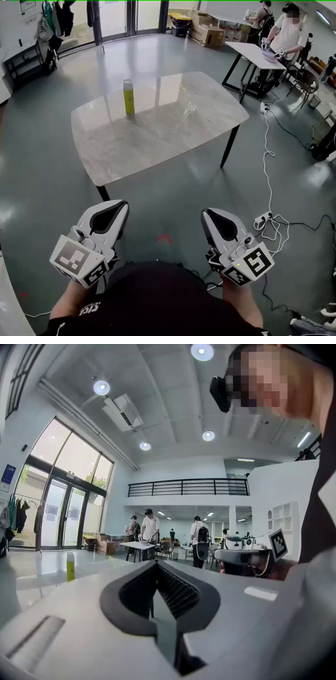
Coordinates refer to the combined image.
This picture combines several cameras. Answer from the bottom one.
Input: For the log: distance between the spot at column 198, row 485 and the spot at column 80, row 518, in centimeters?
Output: 506.6 cm or so.
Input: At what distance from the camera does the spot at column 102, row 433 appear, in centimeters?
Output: Approximately 271.4 cm.
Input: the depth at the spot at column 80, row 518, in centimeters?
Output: About 284.3 cm from the camera.
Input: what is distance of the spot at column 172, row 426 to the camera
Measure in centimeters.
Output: Somewhere near 394.3 cm.
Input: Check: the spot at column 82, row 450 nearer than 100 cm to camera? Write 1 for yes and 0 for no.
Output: 0
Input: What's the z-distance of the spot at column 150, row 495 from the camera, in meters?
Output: The spot at column 150, row 495 sits about 4.718 m away.
